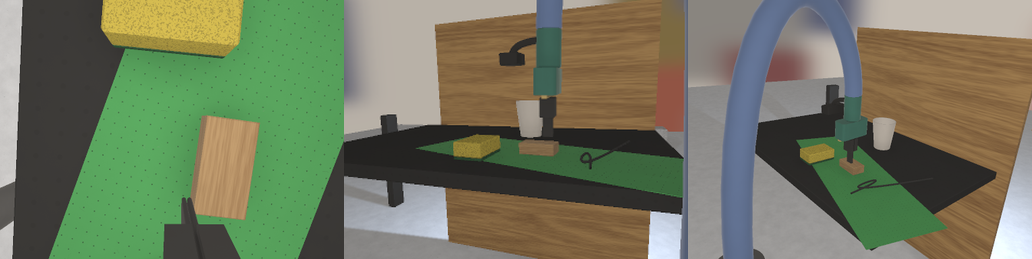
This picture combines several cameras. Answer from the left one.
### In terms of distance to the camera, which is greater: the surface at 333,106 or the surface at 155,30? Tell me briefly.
I think the surface at 333,106.

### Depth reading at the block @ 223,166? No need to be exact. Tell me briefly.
I'd say 17 centimetres.

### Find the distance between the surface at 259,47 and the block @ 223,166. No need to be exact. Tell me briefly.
Roughly 11 centimetres in a straight line.

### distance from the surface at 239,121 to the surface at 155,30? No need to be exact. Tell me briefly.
Straight line: 9 centimetres.

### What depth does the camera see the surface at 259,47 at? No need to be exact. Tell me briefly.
Somewhere near 19 centimetres.

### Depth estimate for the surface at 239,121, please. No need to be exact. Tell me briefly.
The depth is 16 centimetres.

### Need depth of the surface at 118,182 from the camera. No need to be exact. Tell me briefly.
Roughly 19 centimetres.

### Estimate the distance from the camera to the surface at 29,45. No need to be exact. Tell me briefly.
18 centimetres or so.

